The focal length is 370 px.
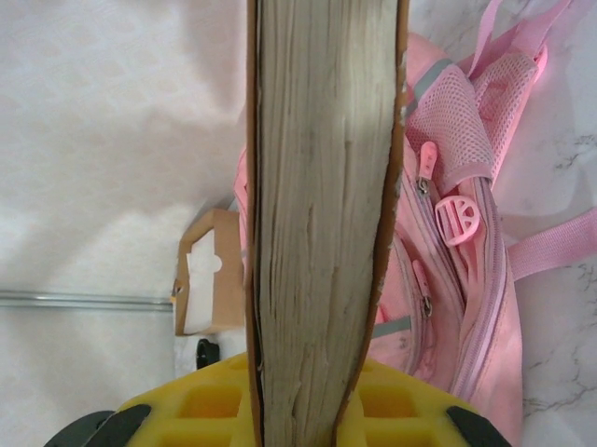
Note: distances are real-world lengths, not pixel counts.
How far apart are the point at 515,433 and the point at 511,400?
25mm

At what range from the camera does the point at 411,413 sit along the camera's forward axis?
0.219 ft

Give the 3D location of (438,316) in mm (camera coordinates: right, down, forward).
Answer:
(96, 61, 249)

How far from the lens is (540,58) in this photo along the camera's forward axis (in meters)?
0.270

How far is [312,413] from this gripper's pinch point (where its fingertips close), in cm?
3.9

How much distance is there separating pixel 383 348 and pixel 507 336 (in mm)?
82

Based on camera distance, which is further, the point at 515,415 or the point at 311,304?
the point at 515,415

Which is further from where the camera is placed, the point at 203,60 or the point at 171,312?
the point at 171,312

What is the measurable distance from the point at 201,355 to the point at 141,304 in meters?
0.391

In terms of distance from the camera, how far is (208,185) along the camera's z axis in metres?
0.695

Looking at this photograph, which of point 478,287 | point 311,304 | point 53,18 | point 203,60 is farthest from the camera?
point 203,60

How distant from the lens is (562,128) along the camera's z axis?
25.8cm

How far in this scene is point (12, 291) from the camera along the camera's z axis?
2.770 ft

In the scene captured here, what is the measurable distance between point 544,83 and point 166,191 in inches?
23.42

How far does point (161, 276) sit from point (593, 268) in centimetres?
90.1

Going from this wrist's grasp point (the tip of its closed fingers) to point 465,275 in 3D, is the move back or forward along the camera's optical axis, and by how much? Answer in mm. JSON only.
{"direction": "forward", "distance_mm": 150}

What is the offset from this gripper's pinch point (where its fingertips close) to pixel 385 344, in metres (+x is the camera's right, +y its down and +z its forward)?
(0.063, 0.050, 0.175)

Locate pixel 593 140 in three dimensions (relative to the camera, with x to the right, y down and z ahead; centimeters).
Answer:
(19.6, -5.7, 24.2)

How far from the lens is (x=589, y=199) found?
0.239 metres

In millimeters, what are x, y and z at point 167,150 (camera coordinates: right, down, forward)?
(-214, -125, 598)

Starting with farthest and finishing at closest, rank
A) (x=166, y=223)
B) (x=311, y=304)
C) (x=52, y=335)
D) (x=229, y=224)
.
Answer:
(x=52, y=335)
(x=166, y=223)
(x=229, y=224)
(x=311, y=304)

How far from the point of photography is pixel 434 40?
368mm

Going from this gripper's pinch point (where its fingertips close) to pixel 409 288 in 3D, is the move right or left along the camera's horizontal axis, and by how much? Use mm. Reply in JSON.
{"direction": "right", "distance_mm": 79}

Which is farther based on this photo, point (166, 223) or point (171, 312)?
point (171, 312)

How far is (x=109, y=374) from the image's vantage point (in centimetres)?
89.4

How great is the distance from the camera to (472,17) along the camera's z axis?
0.334 metres
